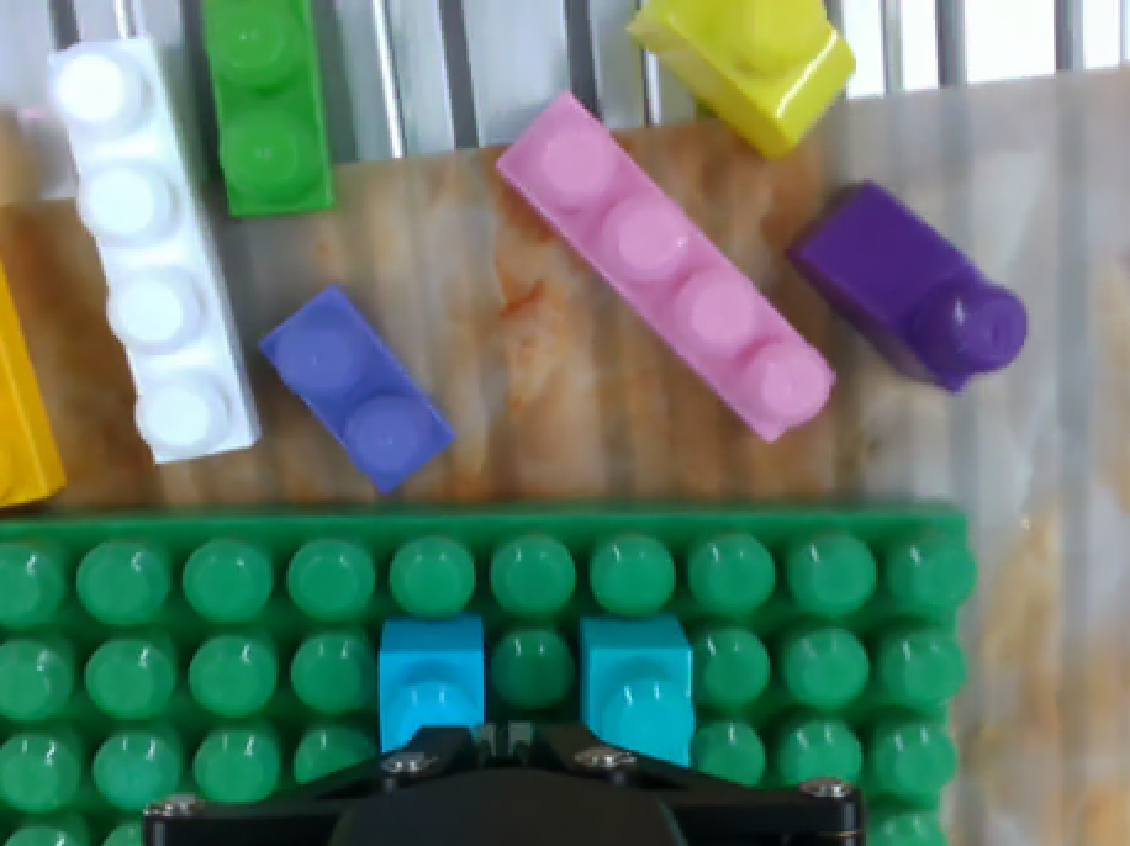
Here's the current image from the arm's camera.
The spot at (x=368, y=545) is 3 cm above the work surface.
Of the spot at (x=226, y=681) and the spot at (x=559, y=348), the spot at (x=559, y=348) is lower.
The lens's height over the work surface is 38 cm.
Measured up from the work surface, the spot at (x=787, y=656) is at 4 cm.
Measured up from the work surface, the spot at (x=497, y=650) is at 4 cm.
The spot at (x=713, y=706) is 4 cm above the work surface.
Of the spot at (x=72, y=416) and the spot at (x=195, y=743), the spot at (x=195, y=743) is higher.
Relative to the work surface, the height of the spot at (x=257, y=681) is 4 cm.
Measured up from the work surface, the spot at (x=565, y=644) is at 4 cm.
